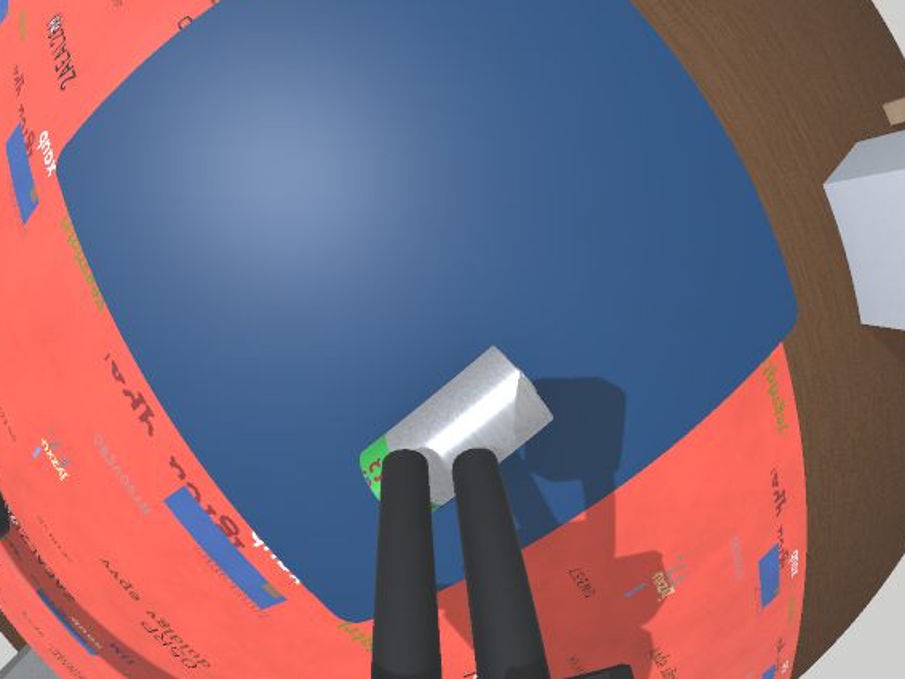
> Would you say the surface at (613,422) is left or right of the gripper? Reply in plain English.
To grasp the surface at (613,422), the jaws have to slide right.
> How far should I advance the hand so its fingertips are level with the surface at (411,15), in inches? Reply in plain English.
Ignoring sideways offset, the surface at (411,15) is ahead of the fingertips along the approach axis by 4 in.
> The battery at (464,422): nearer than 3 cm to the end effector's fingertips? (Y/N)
Y
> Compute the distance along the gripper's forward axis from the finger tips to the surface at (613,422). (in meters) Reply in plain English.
Looking down the gripper's axis, the fingertips are behind the surface at (613,422) by 0.03 m.
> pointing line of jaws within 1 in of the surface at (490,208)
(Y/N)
N
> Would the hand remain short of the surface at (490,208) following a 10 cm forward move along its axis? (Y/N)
N
